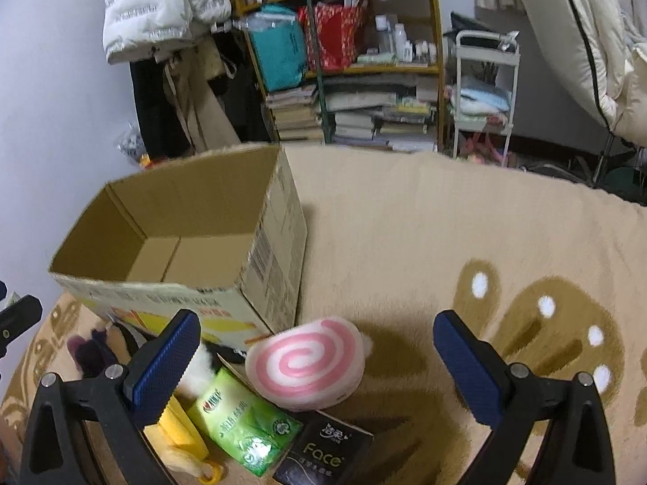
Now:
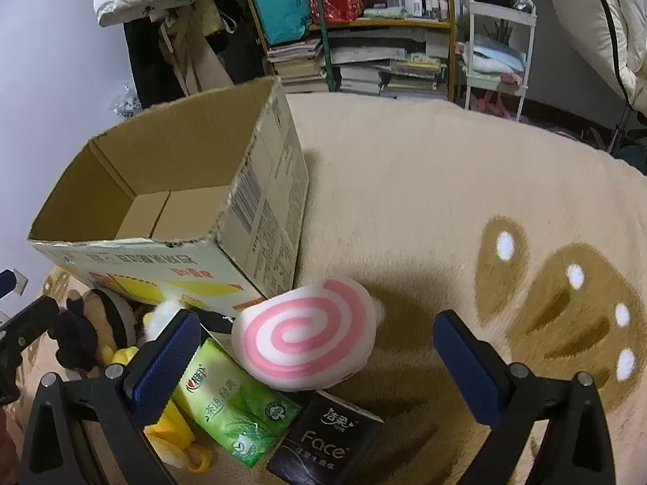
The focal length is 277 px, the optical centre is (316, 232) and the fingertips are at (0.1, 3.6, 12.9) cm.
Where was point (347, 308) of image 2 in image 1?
[340, 342]
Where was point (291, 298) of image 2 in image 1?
[295, 333]
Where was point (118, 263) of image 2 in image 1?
[145, 302]
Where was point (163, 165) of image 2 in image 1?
[175, 213]
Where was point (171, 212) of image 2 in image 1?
[181, 256]
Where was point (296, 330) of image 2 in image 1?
[300, 358]
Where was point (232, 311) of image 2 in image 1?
[244, 346]
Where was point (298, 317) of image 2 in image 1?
[301, 348]
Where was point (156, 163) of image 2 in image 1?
[169, 211]
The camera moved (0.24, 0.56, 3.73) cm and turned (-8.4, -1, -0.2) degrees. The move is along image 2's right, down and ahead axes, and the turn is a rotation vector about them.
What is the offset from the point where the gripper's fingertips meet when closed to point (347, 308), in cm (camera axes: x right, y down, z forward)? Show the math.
Same point in image 1: (340, 342)
Lens distortion: too large to triangulate
Estimated depth ≈ 13.8 cm
Right of the camera = (x - centre x) * depth / focal length = (347 - 316) * 13.8 / 277 = 1.5 cm
Down from the camera = (y - centre y) * depth / focal length = (308 - 232) * 13.8 / 277 = 3.8 cm
Offset = (right, down, depth) - fingertips = (1.5, 3.8, 13.8) - (0.1, 3.6, 12.9) = (1.4, 0.2, 0.9) cm
Between the fingers? maybe
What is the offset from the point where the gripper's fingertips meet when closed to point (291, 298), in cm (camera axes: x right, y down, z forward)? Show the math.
Same point in image 1: (295, 333)
Lens distortion: small
With the camera's turn undone = (295, 333) rotated by (8.4, 1, 0.2) degrees = (300, 289)
Disparity in x = 300 - 291 = 9 px, too small to triangulate
Estimated depth ≈ 14.7 cm
Right of the camera = (x - centre x) * depth / focal length = (291 - 316) * 14.7 / 277 = -1.3 cm
Down from the camera = (y - centre y) * depth / focal length = (298 - 232) * 14.7 / 277 = 3.5 cm
Offset = (right, down, depth) - fingertips = (-1.3, 3.5, 14.7) - (0.1, 3.6, 12.9) = (-1.4, -0.1, 1.8) cm
Between the fingers? no
